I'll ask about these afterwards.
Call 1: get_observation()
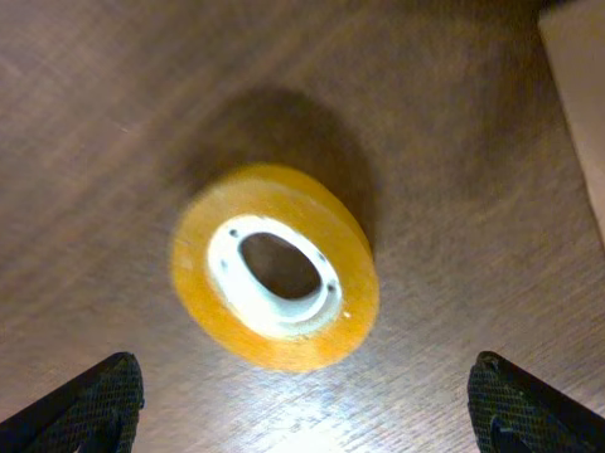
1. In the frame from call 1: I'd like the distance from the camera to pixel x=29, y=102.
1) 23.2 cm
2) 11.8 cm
2
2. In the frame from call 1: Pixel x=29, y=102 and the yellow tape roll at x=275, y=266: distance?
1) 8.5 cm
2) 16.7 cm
1
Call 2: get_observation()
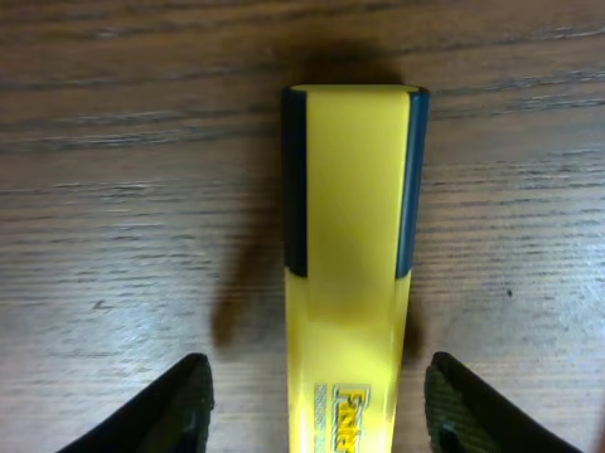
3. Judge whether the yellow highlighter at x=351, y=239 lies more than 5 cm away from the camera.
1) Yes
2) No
1
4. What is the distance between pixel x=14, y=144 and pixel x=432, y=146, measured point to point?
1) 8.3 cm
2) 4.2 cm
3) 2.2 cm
1
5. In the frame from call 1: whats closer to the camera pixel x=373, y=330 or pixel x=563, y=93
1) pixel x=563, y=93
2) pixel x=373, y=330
1
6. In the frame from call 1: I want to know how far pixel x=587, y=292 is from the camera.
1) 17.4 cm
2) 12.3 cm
2
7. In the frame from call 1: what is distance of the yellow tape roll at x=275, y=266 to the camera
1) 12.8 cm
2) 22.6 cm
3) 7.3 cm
1
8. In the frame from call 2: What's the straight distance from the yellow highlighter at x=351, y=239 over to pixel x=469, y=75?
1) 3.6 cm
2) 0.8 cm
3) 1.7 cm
1
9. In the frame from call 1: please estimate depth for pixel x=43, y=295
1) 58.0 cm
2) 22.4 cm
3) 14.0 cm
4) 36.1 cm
3
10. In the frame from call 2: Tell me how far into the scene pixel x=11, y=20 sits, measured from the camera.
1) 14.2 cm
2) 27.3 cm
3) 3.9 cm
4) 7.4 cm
4
